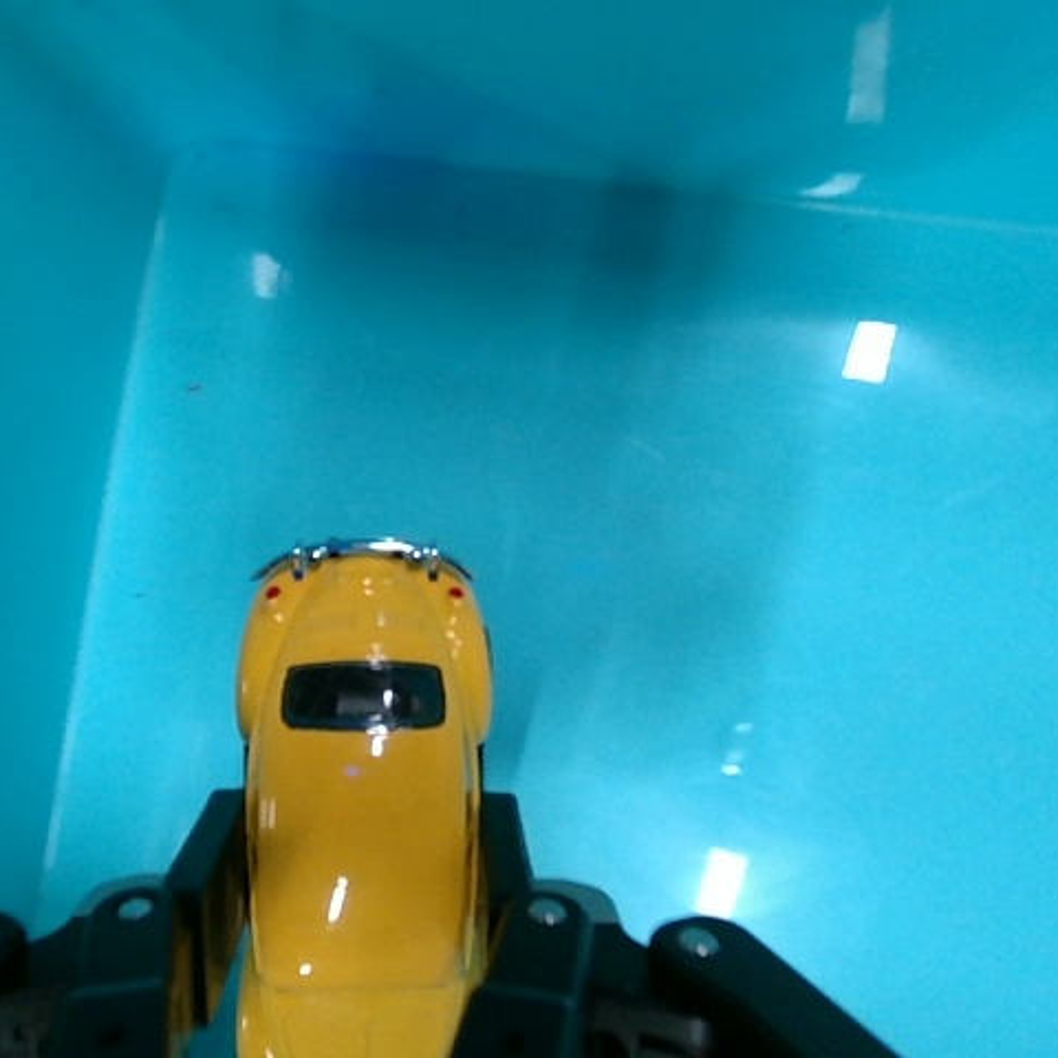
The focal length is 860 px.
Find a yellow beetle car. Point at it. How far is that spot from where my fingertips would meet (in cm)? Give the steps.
Where the fingertips would meet: pixel (367, 843), depth ≈ 16.4 cm
Yellow beetle car: pixel (366, 662), depth ≈ 13.6 cm
Ahead = object depth - fingertip depth = 13.6 - 16.4 = -2.8 cm
Right of the fingertips ≈ 0.2 cm
Down from the fingertips ≈ -3.9 cm
Straight-line distance = √(ahead² + right² + down²) = √((-2.8)² + 0.2² + (-3.9)²) = 4.8 cm
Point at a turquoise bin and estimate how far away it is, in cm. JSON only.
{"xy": [706, 318], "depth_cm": 16.4}
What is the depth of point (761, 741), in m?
0.162
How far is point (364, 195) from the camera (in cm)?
17.8
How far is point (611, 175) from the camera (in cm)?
16.5
